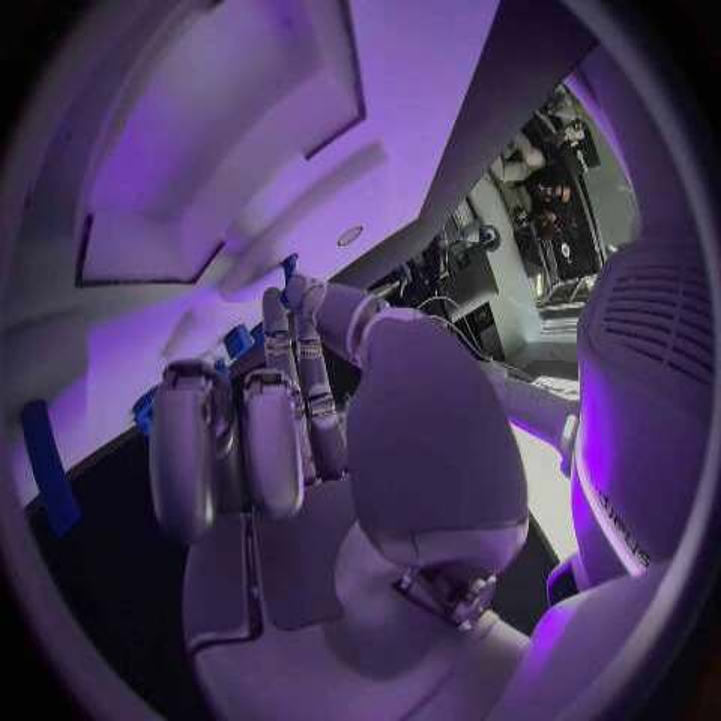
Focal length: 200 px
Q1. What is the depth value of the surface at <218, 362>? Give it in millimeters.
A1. 184

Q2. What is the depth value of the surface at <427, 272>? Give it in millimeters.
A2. 681

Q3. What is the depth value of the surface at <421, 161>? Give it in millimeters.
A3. 104

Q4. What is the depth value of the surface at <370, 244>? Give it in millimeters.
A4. 206

